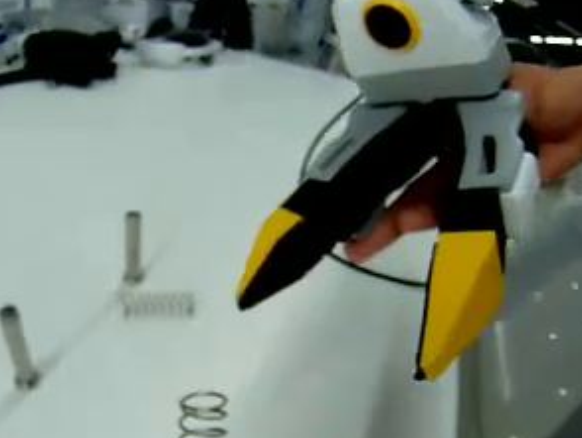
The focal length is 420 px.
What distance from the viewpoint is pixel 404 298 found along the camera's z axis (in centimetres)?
37.6

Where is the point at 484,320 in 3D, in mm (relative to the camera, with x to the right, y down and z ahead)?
(65, 29, 126)

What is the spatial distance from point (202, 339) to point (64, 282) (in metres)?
0.119

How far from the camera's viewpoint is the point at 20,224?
33.2 cm

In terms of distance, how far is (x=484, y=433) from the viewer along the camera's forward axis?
0.286 metres

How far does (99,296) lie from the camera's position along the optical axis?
0.280 m

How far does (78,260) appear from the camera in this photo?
12.12 inches

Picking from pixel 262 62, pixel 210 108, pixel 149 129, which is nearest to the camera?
pixel 149 129

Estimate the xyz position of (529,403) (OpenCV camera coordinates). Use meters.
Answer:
(0.200, 0.127, 0.274)

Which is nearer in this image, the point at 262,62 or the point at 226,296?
the point at 226,296

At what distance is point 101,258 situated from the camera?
0.317m

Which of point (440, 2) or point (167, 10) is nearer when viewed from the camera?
point (440, 2)

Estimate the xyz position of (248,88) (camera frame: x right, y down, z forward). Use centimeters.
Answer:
(-9.0, -32.5, 100.4)

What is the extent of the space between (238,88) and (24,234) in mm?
752

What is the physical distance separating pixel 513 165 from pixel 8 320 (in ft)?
0.781

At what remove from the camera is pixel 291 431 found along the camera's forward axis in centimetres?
22.5

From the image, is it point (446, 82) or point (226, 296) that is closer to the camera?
point (446, 82)

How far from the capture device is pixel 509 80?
0.611ft

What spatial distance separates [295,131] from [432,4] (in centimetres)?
59.3

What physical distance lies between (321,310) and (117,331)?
159mm

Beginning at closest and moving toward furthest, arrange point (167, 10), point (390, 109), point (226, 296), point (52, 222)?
1. point (390, 109)
2. point (226, 296)
3. point (52, 222)
4. point (167, 10)

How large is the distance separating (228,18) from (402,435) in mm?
2265

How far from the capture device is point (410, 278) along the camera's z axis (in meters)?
0.411
